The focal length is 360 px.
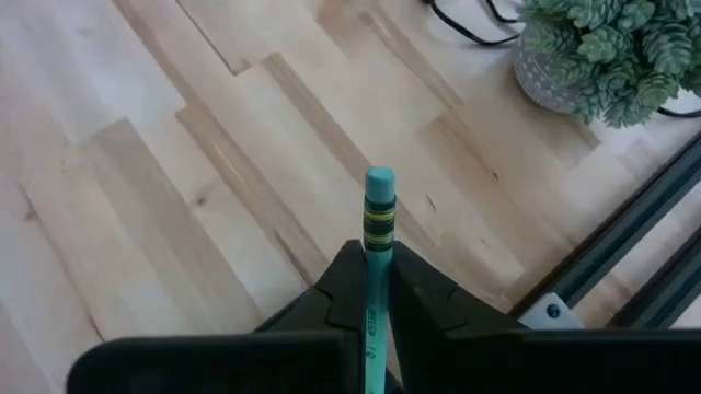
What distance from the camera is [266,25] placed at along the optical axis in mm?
308

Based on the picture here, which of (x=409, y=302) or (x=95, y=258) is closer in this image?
(x=409, y=302)

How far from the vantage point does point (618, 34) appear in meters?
0.206

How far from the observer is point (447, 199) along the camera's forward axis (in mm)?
281

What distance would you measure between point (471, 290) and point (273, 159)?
0.180 metres

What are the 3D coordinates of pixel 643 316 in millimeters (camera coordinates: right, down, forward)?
(210, 87, 251)

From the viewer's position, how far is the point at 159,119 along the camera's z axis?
27.9 cm

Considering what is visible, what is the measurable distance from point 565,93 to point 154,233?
0.323m

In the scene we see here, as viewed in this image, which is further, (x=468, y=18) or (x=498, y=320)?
(x=468, y=18)

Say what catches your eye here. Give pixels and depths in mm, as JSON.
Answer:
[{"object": "grey pot", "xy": [543, 81], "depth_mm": 273}, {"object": "light wooden plank table", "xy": [164, 164], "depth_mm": 271}, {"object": "black metal frame rail", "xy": [624, 246], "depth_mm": 264}]

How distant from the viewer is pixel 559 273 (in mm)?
267

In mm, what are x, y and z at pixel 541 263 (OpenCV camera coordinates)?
(150, 54, 274)

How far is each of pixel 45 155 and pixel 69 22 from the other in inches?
4.64

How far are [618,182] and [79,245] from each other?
423 mm

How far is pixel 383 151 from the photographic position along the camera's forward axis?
287 mm

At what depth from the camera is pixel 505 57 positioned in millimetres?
318

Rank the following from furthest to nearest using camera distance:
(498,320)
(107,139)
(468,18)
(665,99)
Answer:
(468,18)
(107,139)
(665,99)
(498,320)

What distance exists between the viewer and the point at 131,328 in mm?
242
